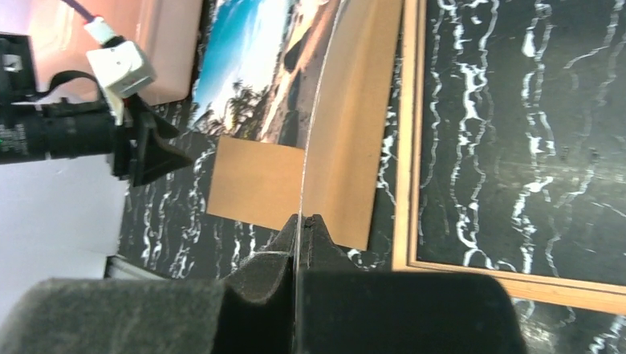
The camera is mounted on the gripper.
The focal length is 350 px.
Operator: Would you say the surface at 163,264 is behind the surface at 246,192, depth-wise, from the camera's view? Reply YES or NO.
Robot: YES
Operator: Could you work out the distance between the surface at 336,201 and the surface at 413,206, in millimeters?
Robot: 101
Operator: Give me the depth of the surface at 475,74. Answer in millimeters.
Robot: 363
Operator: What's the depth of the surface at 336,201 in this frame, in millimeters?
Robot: 436
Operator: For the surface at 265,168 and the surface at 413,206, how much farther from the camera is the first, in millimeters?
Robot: 147
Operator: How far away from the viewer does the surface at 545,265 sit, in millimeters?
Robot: 302
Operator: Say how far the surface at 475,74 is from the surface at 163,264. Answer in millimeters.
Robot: 600
